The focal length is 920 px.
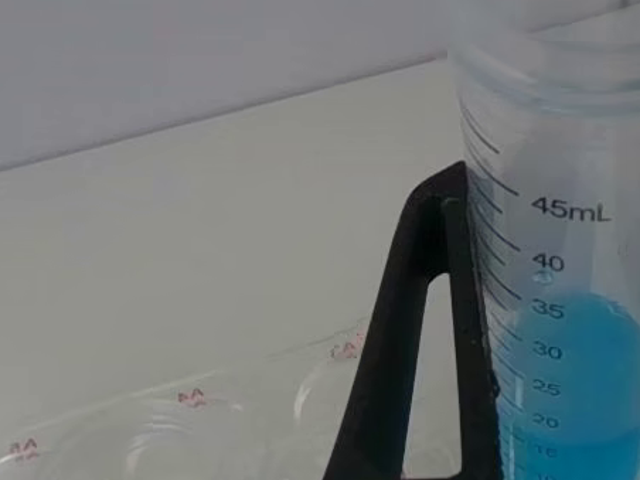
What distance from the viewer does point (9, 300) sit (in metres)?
0.349

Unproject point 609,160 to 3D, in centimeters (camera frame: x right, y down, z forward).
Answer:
(3.1, -0.8, 9.4)

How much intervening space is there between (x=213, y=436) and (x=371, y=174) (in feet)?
0.384

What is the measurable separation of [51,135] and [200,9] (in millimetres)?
81

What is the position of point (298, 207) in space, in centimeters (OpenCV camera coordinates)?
(-0.6, -1.2, 35.2)

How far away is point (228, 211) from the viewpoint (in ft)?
1.172

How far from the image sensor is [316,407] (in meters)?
0.295

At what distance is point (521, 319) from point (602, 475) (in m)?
0.035

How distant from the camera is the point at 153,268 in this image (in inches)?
13.63

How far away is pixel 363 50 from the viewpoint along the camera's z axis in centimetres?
38.3

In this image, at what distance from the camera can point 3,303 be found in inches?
13.72

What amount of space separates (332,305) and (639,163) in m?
0.230

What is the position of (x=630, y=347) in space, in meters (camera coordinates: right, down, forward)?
(0.041, 0.014, 0.115)

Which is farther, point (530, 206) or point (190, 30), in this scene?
point (190, 30)

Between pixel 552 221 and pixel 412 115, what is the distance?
0.906 ft

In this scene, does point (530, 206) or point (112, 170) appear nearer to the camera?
point (530, 206)

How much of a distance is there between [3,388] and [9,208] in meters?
0.082

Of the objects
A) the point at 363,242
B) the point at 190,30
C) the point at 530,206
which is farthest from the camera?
the point at 190,30

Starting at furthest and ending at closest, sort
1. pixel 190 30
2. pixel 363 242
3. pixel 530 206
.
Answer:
pixel 190 30 → pixel 363 242 → pixel 530 206

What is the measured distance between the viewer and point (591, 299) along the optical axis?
10.8cm

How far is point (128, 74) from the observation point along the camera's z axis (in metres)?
0.372

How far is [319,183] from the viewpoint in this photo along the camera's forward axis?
0.359 meters
